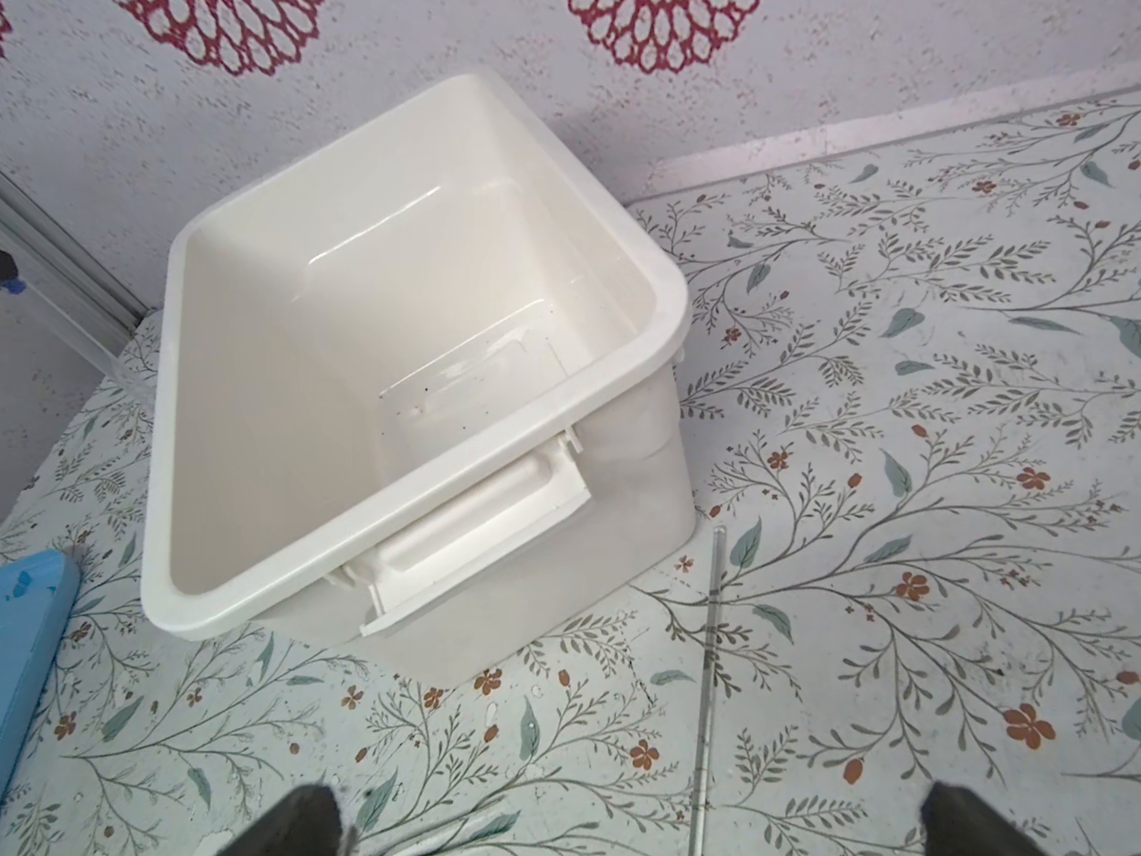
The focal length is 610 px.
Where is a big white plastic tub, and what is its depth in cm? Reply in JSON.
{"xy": [424, 478], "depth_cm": 22.4}
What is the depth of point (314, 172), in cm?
41.2
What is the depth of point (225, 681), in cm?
41.6
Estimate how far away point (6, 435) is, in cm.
66.9
